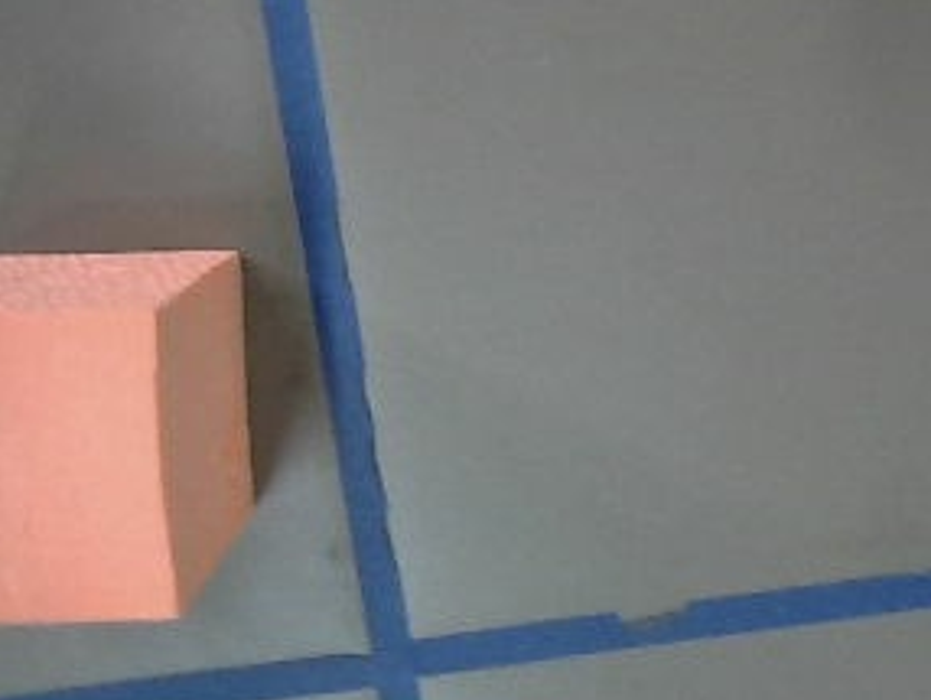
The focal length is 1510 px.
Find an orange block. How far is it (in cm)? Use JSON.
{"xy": [56, 434], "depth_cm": 28.5}
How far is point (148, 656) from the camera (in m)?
0.358
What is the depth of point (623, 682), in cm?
36.0
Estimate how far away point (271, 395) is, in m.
0.346
